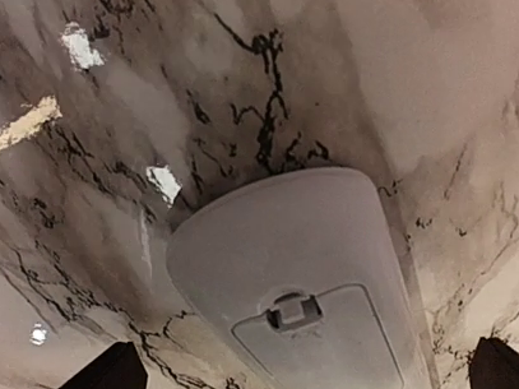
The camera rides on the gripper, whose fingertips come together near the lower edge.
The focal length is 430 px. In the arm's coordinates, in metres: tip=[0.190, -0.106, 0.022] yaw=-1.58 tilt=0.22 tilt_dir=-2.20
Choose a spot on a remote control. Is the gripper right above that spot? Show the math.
Remote control: pixel (307, 310)
Spot straight below the gripper: (307, 370)
Error right in the image ≈ 0.001 m
Error up in the image ≈ 0.027 m
Image right, in the arm's axes = (cos(yaw), sin(yaw)) = (cos(-1.58), sin(-1.58)) = (-0.009, -1.000)
Image up, in the arm's axes = (-sin(yaw), cos(yaw)) = (1.000, -0.009)
Move = error right · image right + error up · image up = 0.001 · (-0.009, -1.000) + 0.027 · (1.000, -0.009) = (0.027, -0.001) m
Target = tip + move = (0.190, -0.106) + (0.027, -0.001) = (0.217, -0.107) m
Distance to move = √(0.027² + (-0.001)²) = 0.027 m
Lined up (within 0.02 m)? 0.027 ≥ 0.02, so no
